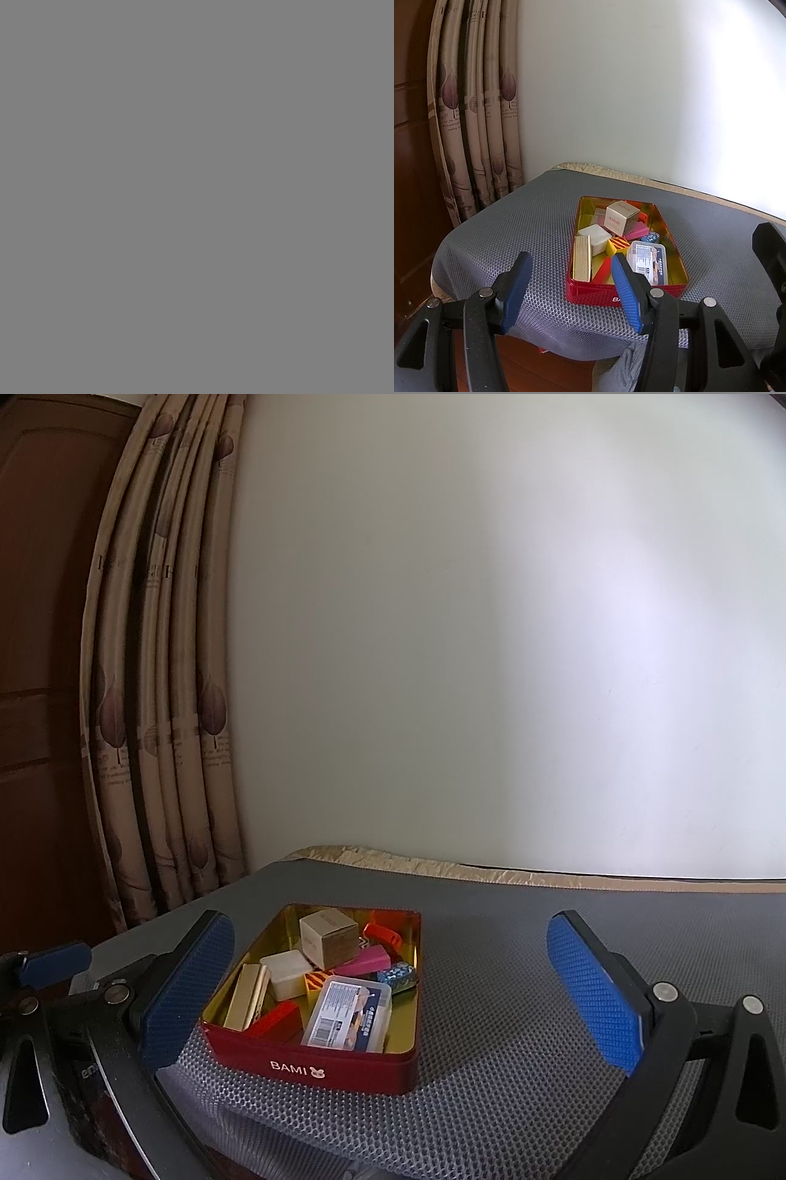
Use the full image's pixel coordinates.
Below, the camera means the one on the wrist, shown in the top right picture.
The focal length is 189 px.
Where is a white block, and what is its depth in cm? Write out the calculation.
Location: (593, 242)
Edges: (588, 226), (605, 249)
Size in the image = √((605 − 588)² + (249 − 226)²) = 29 px
Physical size ≈ 5.3 cm
Depth = focal length × physical size / size in the image = 189 × 5.3 / 29 = 34.5 cm
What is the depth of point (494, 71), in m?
0.605
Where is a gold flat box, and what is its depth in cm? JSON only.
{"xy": [583, 262], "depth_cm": 27.3}
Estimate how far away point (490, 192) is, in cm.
82.0
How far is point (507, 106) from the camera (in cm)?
73.3
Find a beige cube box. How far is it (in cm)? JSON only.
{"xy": [621, 220], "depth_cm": 30.9}
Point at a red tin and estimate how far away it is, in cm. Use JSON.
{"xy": [599, 292], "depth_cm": 22.2}
